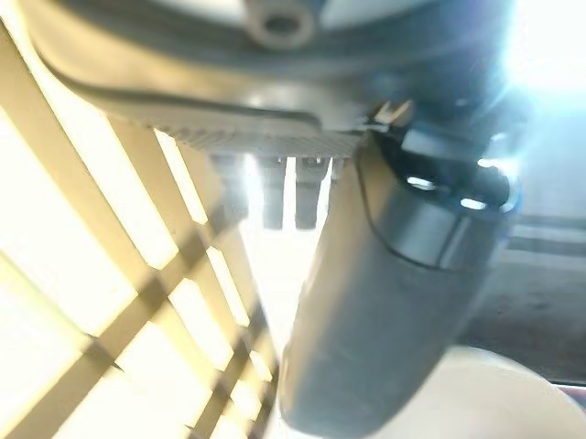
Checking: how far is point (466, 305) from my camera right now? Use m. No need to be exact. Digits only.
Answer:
0.07
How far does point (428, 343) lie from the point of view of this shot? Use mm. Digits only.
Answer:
76
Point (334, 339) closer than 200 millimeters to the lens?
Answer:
yes
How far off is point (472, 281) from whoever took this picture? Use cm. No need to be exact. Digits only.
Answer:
7
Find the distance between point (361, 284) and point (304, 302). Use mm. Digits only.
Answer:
23
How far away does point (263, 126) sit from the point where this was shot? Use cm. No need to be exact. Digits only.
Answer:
6
